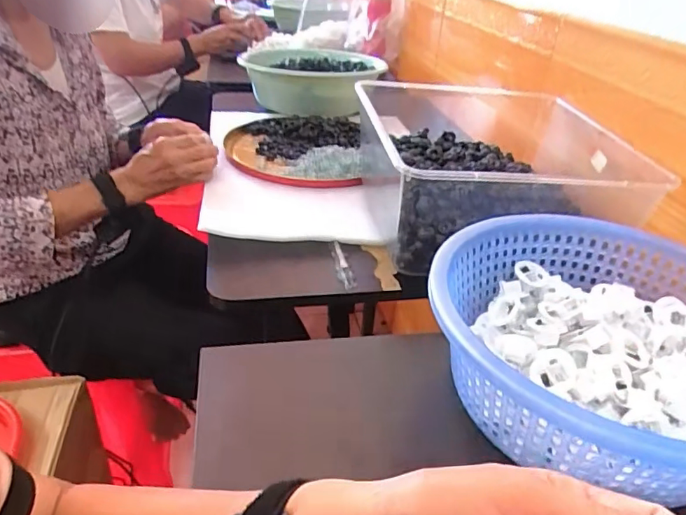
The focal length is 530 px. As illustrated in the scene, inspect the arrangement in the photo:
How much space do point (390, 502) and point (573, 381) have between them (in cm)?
25.4

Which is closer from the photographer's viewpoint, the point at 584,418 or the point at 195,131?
the point at 584,418

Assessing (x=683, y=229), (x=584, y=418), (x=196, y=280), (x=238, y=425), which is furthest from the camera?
(x=196, y=280)

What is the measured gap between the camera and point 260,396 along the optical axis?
19.41 inches

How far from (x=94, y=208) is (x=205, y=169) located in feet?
0.51

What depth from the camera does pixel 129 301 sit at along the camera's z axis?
0.84 metres

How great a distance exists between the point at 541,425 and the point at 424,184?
328mm

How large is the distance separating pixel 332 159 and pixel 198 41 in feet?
2.59

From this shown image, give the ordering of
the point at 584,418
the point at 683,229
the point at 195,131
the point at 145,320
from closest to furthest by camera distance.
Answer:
the point at 584,418, the point at 683,229, the point at 195,131, the point at 145,320

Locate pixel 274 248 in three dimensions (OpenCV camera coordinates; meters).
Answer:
(-0.082, -0.011, 0.633)

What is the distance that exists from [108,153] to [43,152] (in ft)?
0.45

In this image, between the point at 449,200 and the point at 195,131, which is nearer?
the point at 449,200

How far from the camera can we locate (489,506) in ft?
0.64

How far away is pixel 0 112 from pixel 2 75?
4.8 centimetres

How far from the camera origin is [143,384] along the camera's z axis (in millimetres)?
984

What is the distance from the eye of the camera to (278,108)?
41.47 inches

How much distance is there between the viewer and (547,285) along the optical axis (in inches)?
19.80

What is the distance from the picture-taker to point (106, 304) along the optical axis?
82.4 centimetres

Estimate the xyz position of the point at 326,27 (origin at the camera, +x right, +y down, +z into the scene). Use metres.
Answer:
(-0.043, -0.602, 1.383)

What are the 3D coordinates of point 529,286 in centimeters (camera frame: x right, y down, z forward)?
(17.9, 2.8, 50.6)

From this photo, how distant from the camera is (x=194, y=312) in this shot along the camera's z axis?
33.97 inches

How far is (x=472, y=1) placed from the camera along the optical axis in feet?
3.28
